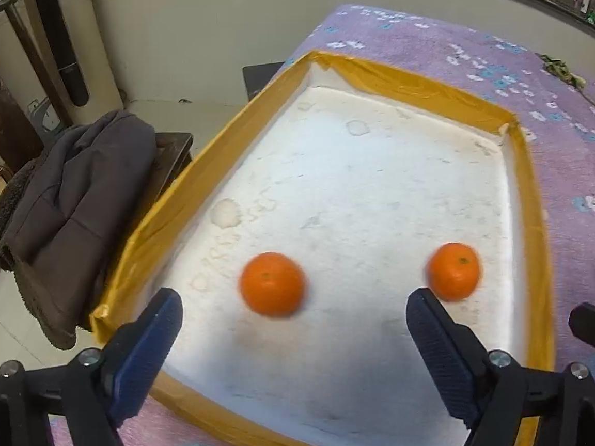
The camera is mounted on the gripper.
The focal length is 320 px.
Is the width of the orange seen at 270,282 greater than 0.7 in? Write 1 for yes and 0 for no.
Answer: 1
If the robot picked up the orange seen at 270,282 and set it down at the yellow-rimmed tray seen at 356,166, would the object move farther from the camera or closer to the camera?
Answer: Farther.
On screen, must the orange seen at 270,282 move down or up to reach the yellow-rimmed tray seen at 356,166?
Answer: Up.
